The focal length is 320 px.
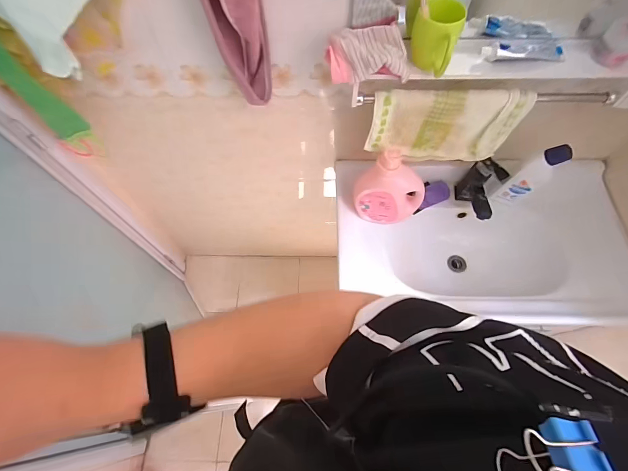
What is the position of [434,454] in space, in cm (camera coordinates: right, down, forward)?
(6.9, 12.4, 18.3)

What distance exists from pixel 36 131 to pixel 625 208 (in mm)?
1613

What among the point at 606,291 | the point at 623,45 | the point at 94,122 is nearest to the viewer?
the point at 623,45

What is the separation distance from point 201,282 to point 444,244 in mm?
1170

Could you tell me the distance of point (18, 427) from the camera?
0.684 feet

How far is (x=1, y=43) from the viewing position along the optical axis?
579 millimetres

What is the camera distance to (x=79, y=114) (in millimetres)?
771

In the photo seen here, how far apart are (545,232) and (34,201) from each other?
1.29 meters

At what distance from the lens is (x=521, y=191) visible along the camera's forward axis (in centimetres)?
94.3

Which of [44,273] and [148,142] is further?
[148,142]

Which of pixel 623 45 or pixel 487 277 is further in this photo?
pixel 487 277

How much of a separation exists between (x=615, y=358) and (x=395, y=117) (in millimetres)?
924

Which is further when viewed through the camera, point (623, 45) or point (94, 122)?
point (94, 122)

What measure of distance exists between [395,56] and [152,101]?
1.970ft

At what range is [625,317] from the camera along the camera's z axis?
89.6 cm

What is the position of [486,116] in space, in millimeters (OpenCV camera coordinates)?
(392, -271, 731)

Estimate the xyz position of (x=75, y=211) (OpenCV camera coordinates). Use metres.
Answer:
(-0.542, -0.054, 0.733)

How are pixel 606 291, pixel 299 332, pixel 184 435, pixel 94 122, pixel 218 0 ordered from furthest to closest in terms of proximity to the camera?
pixel 184 435 > pixel 606 291 > pixel 94 122 > pixel 218 0 > pixel 299 332

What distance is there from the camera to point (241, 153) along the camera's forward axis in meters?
1.01

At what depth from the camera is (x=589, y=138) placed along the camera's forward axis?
96.9 cm

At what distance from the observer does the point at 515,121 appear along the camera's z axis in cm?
73.9

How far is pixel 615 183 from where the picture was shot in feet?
3.18

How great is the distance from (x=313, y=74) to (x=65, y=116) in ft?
1.95
